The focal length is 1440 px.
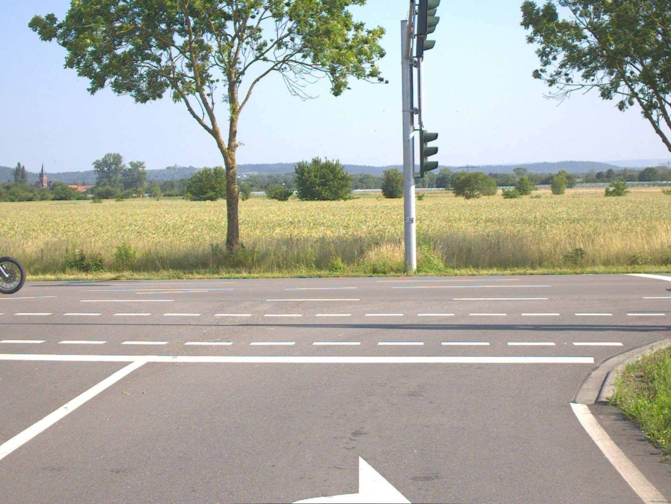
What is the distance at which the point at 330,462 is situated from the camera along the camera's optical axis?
856 centimetres

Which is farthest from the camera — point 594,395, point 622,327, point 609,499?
point 622,327

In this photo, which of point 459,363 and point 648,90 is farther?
point 648,90

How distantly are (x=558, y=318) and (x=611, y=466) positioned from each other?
10465 millimetres

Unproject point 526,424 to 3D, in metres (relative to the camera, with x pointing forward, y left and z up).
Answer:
(10.08, -1.34, -1.20)

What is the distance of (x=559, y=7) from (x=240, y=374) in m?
33.5

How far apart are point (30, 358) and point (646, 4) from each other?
29139mm

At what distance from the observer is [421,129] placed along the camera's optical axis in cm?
3504

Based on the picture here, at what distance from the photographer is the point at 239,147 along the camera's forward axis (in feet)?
143

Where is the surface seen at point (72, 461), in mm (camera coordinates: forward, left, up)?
(8618, 1575, -1248)

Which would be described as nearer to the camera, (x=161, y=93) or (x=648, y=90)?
(x=648, y=90)

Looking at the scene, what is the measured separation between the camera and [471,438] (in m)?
9.53

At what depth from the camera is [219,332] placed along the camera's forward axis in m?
17.0

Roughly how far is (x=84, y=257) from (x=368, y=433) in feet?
115

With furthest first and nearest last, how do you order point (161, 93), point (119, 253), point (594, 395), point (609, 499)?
point (161, 93), point (119, 253), point (594, 395), point (609, 499)

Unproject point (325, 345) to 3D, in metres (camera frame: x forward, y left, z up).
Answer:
(15.34, 0.10, -0.98)

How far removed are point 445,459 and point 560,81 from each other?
115 ft

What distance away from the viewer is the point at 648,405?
1036 centimetres

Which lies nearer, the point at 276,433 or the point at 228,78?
the point at 276,433

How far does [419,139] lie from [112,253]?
41.1 feet

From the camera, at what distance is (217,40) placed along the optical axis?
47316 millimetres

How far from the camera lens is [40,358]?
14115mm

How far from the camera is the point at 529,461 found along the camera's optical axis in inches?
342
